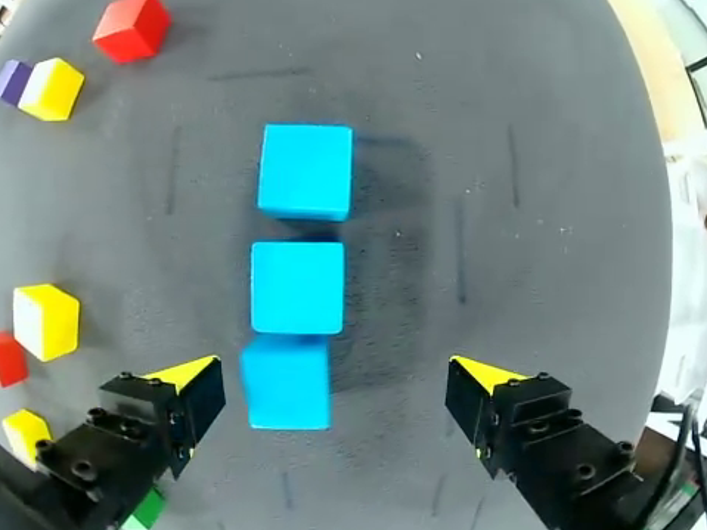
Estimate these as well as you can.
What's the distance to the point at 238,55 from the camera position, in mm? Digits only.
122

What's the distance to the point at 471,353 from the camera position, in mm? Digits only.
136

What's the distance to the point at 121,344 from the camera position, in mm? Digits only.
123

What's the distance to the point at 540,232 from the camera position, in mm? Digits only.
137

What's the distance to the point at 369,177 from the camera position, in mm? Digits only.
129

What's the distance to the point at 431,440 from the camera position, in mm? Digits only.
137

